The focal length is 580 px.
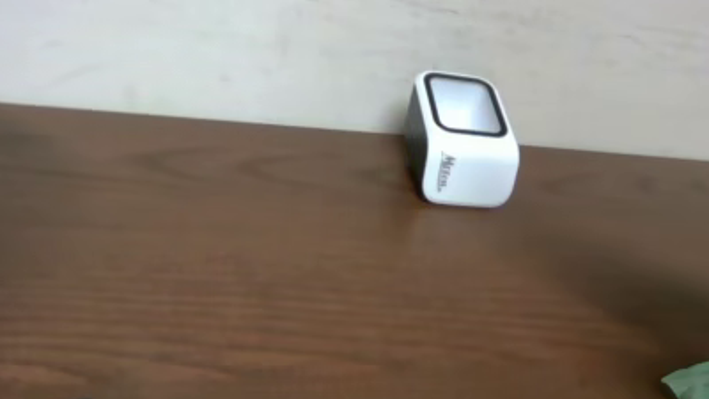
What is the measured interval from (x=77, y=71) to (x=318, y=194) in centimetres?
25.8

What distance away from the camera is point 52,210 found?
1.384 ft

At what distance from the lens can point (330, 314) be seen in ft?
1.218

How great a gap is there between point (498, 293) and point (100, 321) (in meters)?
0.270

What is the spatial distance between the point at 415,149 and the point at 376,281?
170mm

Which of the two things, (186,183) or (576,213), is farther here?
(576,213)

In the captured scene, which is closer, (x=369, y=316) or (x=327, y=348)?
(x=327, y=348)

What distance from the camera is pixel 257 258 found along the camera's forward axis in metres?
0.413

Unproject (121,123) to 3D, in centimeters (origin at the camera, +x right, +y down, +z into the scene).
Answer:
(-22.1, -7.2, 56.1)

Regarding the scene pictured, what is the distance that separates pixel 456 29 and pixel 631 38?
8.28 inches

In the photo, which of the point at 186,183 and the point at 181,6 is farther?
the point at 181,6

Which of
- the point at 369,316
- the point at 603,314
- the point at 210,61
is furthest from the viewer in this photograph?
the point at 210,61

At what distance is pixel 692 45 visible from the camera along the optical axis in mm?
658

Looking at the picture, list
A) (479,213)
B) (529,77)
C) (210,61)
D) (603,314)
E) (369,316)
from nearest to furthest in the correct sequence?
(369,316) < (603,314) < (479,213) < (210,61) < (529,77)

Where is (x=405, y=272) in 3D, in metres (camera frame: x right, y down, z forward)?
(0.038, 0.054, 0.426)

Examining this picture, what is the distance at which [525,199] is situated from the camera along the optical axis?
0.566 metres

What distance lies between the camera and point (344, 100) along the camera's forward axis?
2.017ft

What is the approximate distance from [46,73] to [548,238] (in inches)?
19.02

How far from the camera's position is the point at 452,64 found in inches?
24.33

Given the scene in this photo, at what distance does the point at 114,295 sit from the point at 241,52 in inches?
11.70

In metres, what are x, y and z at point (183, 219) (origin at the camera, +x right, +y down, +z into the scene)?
(-0.128, 0.015, 0.439)

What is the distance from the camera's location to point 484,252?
467 mm

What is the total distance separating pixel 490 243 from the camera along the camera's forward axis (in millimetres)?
483
